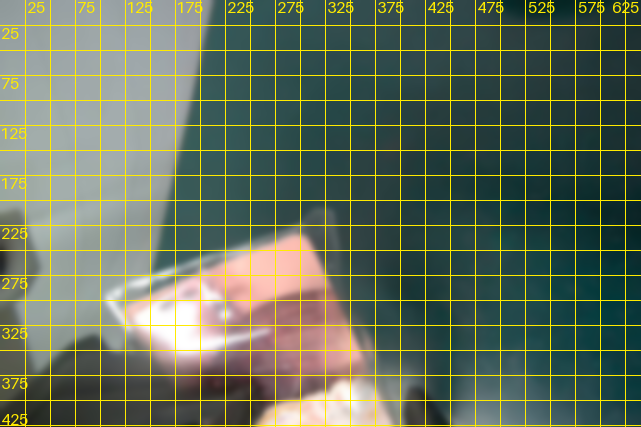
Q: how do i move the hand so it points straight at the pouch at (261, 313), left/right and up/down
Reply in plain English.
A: Slide 28 millimeters left and 16 millimeters up.
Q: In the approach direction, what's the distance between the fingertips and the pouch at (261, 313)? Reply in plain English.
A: 29 millimeters ahead.
